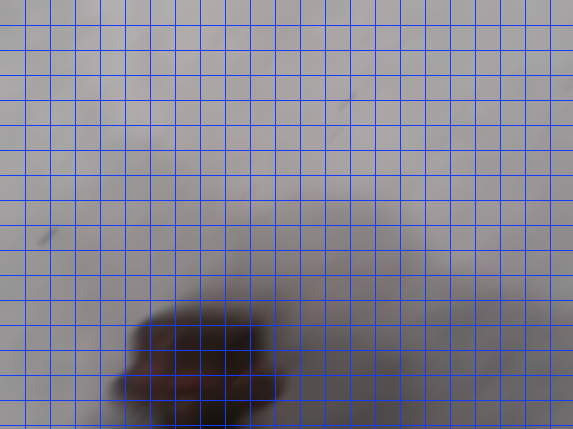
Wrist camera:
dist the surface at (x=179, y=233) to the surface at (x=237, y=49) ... 1.0in
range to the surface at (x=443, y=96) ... 5.1in
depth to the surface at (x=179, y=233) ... 4.8in
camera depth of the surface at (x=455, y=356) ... 5.1in
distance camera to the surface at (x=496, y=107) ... 5.1in
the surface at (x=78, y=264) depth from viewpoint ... 4.7in
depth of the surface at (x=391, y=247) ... 5.0in
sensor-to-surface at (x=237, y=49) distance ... 4.9in
